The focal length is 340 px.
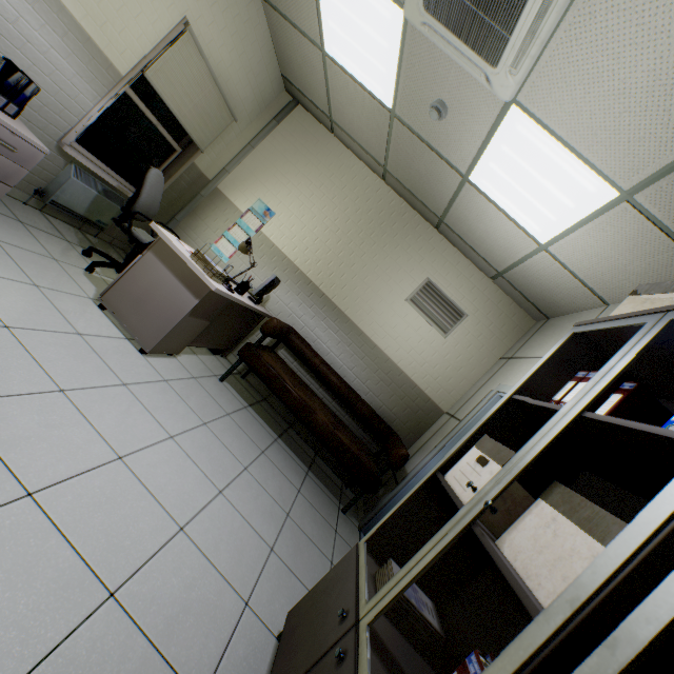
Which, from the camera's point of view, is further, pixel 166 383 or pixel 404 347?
pixel 404 347

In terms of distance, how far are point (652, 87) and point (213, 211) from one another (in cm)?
464

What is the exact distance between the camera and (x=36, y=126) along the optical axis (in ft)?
9.98

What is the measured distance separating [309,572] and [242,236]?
4.07 metres

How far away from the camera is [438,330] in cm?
450

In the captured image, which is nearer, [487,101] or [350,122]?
[487,101]

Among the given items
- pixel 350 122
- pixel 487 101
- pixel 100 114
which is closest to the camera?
pixel 487 101

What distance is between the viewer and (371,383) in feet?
14.8

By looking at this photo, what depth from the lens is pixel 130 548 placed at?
1459 mm

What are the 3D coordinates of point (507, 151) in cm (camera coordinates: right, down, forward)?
(135, -148, 268)

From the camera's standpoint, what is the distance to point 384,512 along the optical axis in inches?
139

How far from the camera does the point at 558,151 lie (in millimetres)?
2346

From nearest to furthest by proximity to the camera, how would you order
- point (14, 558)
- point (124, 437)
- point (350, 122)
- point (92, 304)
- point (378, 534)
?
point (14, 558), point (378, 534), point (124, 437), point (92, 304), point (350, 122)

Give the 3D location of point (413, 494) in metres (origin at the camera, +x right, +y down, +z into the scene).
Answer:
(0.39, 0.79, 1.70)

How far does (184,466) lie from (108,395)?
0.65m

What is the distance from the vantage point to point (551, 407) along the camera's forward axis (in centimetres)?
137

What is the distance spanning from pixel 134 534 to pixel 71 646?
0.48 metres

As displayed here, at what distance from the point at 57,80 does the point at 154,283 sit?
1948 mm

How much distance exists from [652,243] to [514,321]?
2.17m

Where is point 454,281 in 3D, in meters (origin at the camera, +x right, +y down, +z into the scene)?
(1.58, -0.75, 4.55)

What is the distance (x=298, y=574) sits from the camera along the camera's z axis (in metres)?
2.22

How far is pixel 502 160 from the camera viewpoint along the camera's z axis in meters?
2.79
